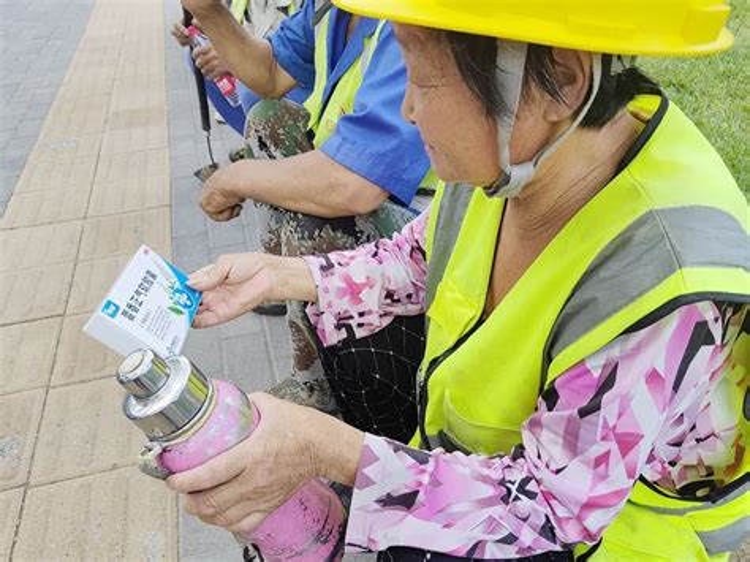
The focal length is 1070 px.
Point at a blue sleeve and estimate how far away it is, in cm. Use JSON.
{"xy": [382, 127], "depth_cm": 127.1}
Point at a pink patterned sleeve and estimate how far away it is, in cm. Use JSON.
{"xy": [369, 284], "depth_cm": 122.4}
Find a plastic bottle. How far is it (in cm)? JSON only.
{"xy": [223, 79], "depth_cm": 191.9}
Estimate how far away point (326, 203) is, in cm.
133.3
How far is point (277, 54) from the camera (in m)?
1.656
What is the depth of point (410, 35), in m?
0.935
